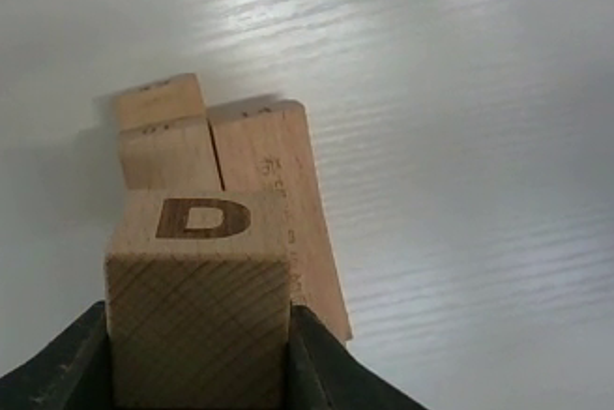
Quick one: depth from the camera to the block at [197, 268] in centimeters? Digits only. 11.6
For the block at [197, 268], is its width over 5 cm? no
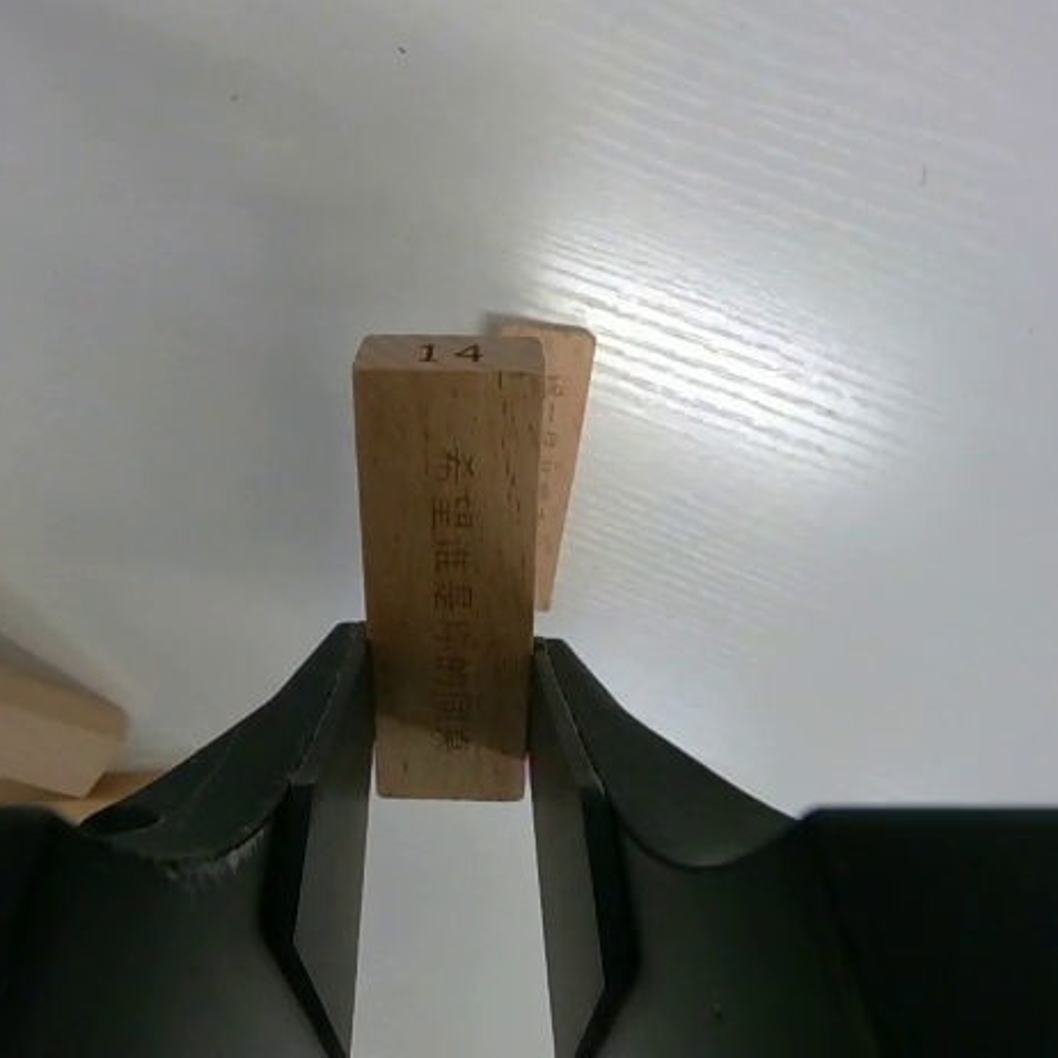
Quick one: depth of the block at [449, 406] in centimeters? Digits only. 11.4
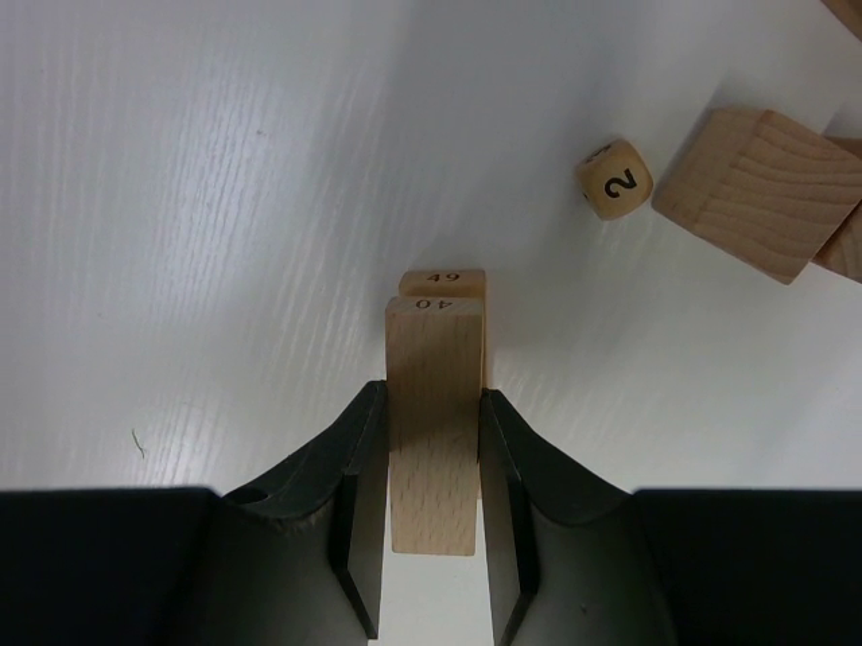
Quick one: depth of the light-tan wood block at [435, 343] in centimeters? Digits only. 12.9
